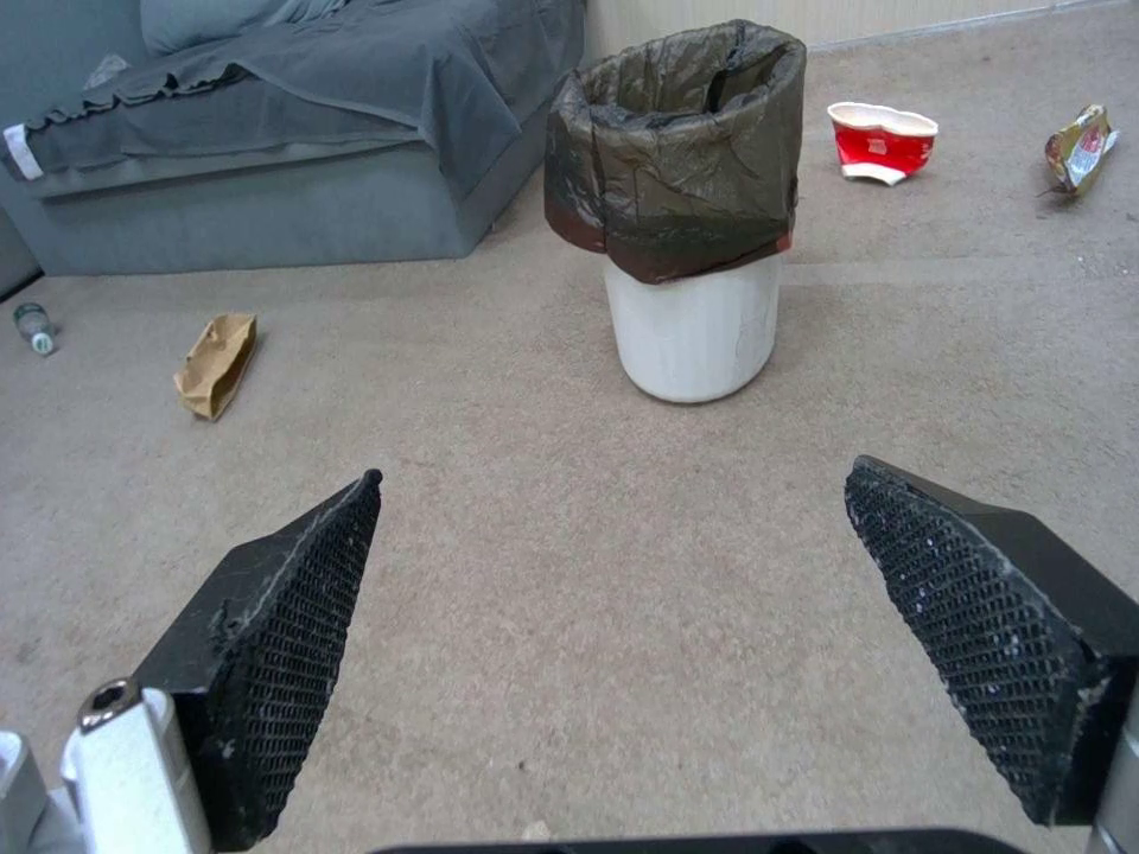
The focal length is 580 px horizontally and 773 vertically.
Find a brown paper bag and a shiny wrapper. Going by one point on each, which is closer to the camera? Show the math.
Brown paper bag: at (216, 364), depth: about 100.2 cm
Shiny wrapper: at (1079, 147), depth: about 80.1 cm
Depths: 80.1 < 100.2
Answer: shiny wrapper
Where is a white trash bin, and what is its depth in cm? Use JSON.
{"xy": [694, 332], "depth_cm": 66.1}
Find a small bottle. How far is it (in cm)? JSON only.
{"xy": [35, 329], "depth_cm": 130.4}
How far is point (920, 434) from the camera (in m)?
0.60
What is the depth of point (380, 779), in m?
0.48
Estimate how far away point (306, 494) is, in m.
0.75
